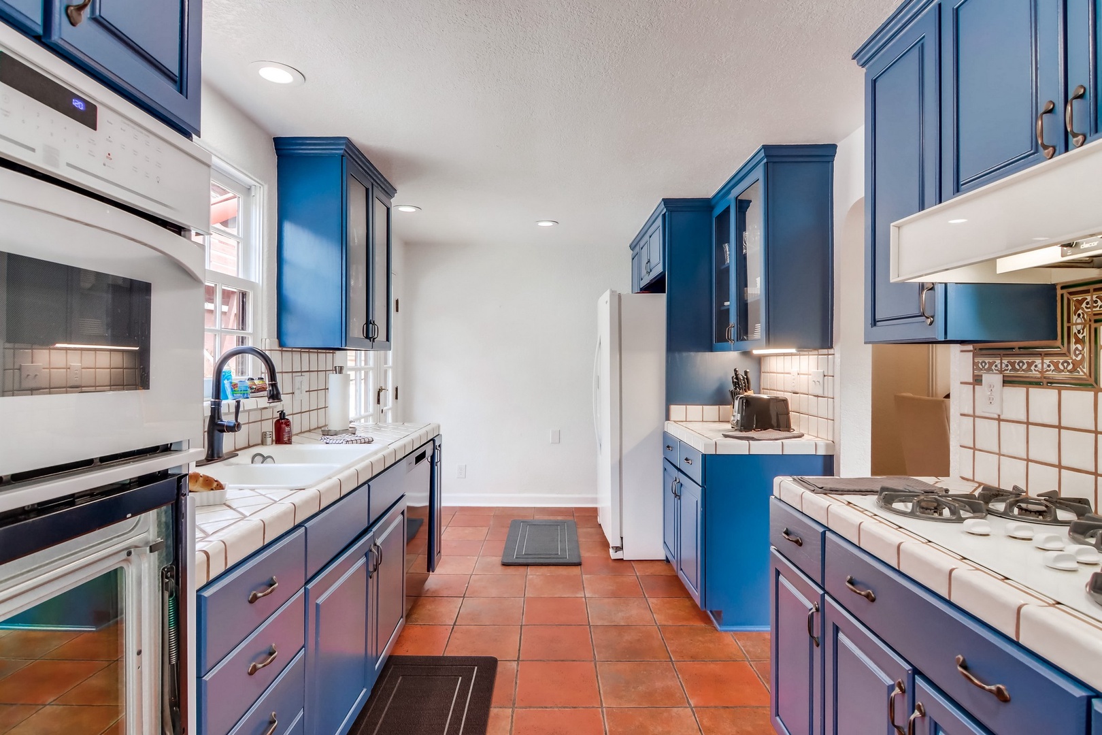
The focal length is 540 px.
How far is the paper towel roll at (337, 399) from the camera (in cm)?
288.1
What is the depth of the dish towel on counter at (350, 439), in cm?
245.3
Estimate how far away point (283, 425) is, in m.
2.422
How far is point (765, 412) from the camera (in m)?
2.949
